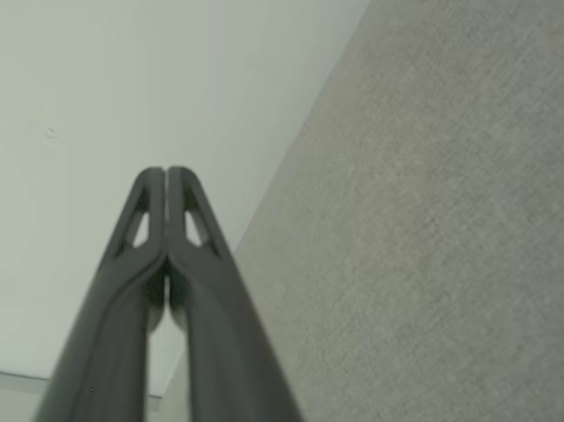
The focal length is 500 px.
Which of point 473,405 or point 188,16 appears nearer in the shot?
point 473,405

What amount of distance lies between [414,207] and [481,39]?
0.085 metres

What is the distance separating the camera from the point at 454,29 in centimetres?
26.7

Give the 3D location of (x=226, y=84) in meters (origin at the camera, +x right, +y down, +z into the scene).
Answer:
(-0.069, -0.159, 0.613)

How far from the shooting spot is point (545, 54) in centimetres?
21.3

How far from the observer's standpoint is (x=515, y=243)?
21.1cm

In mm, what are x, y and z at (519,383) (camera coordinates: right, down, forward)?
(80, 59, 201)

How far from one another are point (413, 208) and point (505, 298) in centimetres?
6.8

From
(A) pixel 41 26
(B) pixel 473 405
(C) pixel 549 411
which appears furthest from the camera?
(A) pixel 41 26

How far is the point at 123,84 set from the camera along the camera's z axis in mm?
591

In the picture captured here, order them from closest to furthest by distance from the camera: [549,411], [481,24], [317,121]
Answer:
[549,411] < [481,24] < [317,121]

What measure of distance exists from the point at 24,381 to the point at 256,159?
641 mm

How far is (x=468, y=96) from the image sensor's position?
9.73 inches

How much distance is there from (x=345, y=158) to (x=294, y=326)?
0.394ft

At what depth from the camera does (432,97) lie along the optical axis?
10.72 inches

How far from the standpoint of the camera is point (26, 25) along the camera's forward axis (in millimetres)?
524

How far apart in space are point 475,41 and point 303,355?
20.9 centimetres

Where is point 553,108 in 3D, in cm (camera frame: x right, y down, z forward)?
(9.8, -3.9, 20.6)

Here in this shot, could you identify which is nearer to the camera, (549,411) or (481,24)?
(549,411)

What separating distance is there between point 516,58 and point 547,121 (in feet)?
0.116

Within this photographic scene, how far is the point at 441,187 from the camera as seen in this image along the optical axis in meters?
0.252

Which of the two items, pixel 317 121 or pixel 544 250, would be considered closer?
pixel 544 250

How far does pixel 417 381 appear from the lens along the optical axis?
24.5 centimetres
